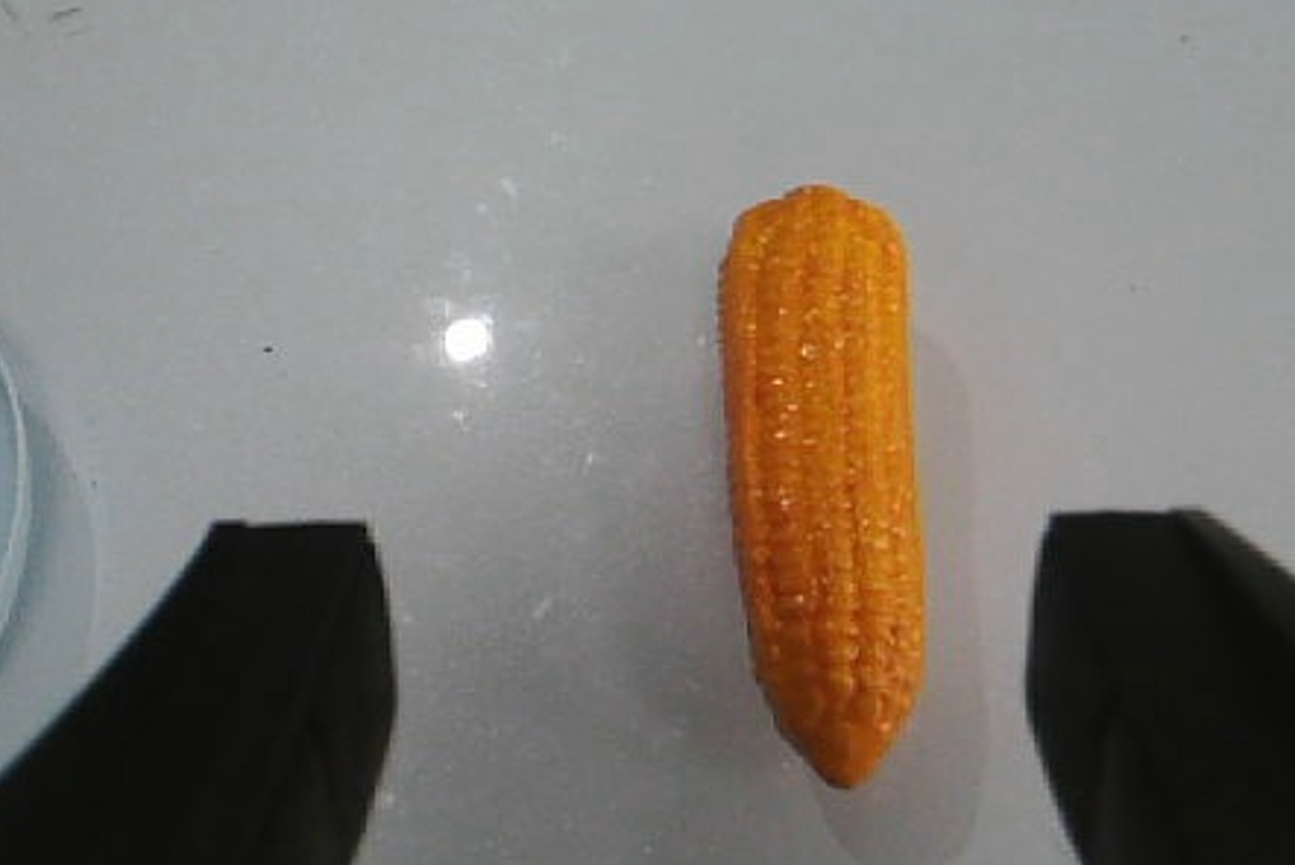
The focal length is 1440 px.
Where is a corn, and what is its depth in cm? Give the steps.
Position in the image: (813, 285)
Endpoints: (807, 188), (842, 785)
Span in pixels = √((842 - 807)² + (785 - 188)²) = 598 px
True span ≈ 13.6 cm
Distance from the camera = focal length · true span / span in pixels = 1440 · 13.6 / 598 = 32.7 cm
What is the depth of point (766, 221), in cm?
35.2
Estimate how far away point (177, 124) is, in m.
0.447
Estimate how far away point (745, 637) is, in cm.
33.8
